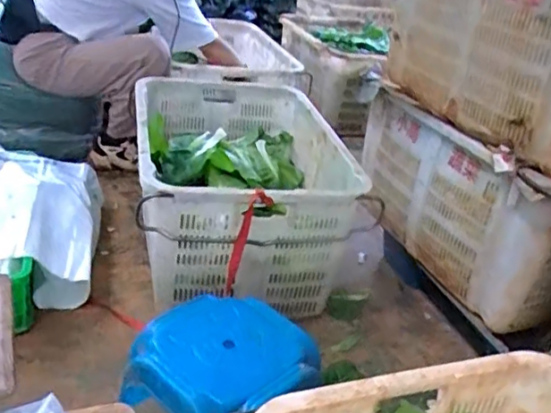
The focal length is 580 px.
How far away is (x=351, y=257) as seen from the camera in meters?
1.600

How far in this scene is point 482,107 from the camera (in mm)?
1170

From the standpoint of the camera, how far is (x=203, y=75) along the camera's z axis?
68.20 inches

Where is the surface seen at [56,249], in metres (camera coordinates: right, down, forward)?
(-0.465, 0.092, 1.237)

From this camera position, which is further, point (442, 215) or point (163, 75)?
point (163, 75)

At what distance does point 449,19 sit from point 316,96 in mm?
1159

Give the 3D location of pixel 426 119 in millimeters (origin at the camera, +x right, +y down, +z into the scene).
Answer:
(316, -183, 1219)

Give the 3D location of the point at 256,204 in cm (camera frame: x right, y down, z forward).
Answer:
(-3.7, -0.4, 113.4)

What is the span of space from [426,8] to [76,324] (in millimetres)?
991

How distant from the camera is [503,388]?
777mm

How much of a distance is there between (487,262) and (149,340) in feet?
2.239

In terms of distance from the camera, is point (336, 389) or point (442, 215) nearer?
point (336, 389)

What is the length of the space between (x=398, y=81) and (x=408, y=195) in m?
0.266

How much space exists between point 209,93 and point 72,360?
2.910 ft

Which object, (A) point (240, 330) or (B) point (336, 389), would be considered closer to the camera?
(B) point (336, 389)

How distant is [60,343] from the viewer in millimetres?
1143

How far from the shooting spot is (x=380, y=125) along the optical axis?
141.9cm

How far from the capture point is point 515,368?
29.93 inches

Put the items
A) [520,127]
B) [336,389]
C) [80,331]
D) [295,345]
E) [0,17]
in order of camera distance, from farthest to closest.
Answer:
[0,17]
[80,331]
[520,127]
[295,345]
[336,389]

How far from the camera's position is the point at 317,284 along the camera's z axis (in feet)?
4.267

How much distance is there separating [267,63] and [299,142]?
0.567m

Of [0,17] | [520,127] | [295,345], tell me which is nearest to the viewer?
[295,345]

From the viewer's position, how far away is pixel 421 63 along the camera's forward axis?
1305 millimetres
